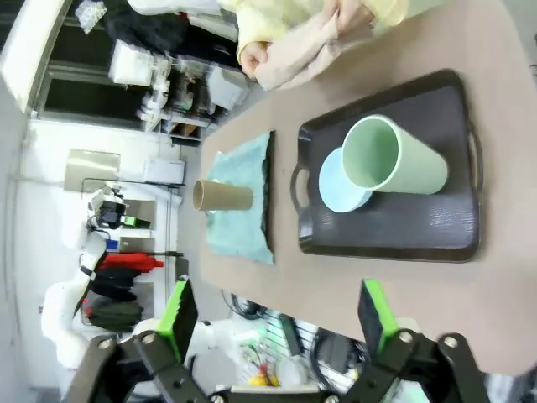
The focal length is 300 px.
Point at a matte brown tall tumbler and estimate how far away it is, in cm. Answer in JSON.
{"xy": [211, 195], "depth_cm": 78.5}
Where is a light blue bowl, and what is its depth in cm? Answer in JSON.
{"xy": [341, 196], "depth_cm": 51.8}
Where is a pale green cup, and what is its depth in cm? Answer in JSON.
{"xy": [384, 159], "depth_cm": 39.8}
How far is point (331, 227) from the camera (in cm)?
60.0
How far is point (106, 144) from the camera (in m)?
3.764
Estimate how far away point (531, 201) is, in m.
0.288
